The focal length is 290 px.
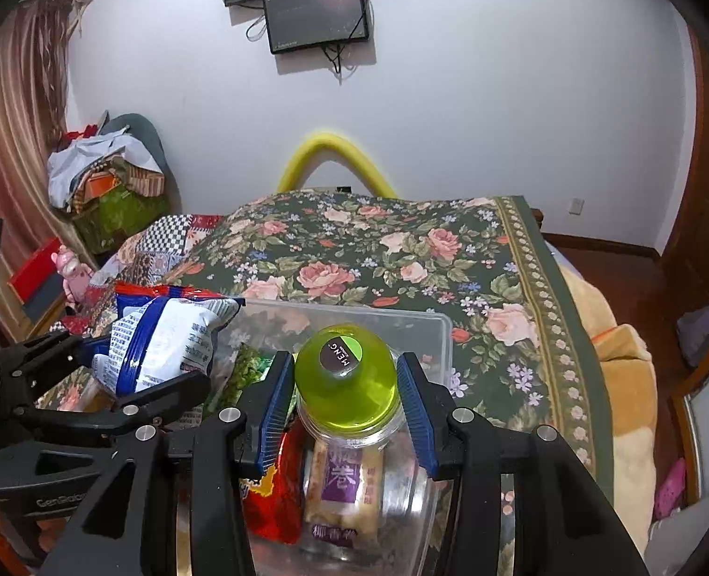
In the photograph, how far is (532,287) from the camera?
28.1cm

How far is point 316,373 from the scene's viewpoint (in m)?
0.106

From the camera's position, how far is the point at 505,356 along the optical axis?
0.729 ft

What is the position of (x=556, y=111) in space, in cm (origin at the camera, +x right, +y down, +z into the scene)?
(89.5, -77.2, 86.0)

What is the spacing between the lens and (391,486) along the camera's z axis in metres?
0.155

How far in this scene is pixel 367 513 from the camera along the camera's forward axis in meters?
0.129

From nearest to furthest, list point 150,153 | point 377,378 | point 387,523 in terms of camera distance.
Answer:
point 377,378
point 387,523
point 150,153

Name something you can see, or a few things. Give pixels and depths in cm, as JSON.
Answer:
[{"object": "green lid", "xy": [347, 378], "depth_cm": 10.3}, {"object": "bin", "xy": [440, 327], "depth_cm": 16.5}, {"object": "purple-labelled pack", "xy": [342, 486], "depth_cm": 14.1}, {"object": "yellow foam tube", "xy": [329, 141], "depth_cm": 112.9}]

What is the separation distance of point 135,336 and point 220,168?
1435 millimetres

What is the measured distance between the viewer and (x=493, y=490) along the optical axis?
0.046 m

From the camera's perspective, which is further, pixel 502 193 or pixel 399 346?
pixel 502 193

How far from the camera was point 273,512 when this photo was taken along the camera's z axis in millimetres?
124

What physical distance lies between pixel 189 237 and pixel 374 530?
85.1 cm

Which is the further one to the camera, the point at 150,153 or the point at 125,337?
the point at 150,153

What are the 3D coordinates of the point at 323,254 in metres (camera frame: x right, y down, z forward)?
(-0.043, -0.046, 0.395)

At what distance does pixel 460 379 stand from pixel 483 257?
0.614ft

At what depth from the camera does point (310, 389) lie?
0.351 feet

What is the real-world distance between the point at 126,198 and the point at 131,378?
1.477 m
